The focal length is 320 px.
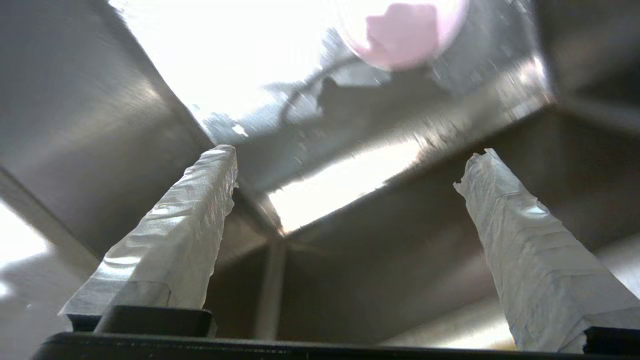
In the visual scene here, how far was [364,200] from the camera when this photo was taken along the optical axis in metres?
0.409

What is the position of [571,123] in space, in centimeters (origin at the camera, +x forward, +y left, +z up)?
(31.7, -24.8, 5.7)

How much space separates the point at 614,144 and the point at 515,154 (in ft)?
0.264

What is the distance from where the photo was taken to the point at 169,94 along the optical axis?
359mm

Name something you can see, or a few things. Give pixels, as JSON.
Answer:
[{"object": "pink bowl", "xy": [403, 32]}]

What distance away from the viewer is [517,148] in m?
0.340

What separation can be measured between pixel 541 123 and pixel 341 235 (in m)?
0.253

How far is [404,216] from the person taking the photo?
0.360 m

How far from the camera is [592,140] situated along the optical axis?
0.290 meters

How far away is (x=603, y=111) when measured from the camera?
0.301 metres

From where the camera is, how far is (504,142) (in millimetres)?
360

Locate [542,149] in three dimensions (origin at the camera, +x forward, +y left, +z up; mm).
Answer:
(318, -221, 32)

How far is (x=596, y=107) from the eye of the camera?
1.006 feet
